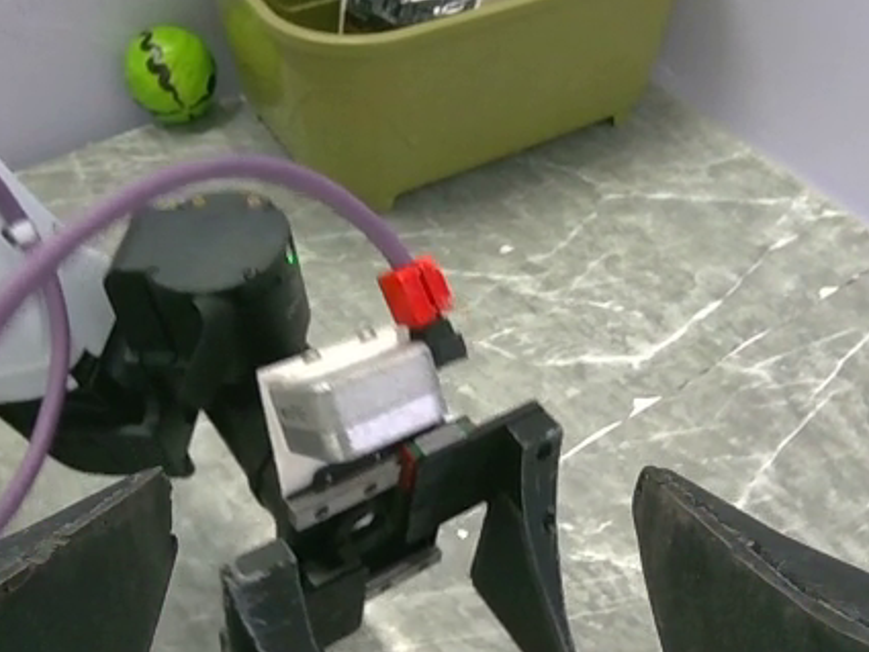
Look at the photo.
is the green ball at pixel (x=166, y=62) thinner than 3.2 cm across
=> no
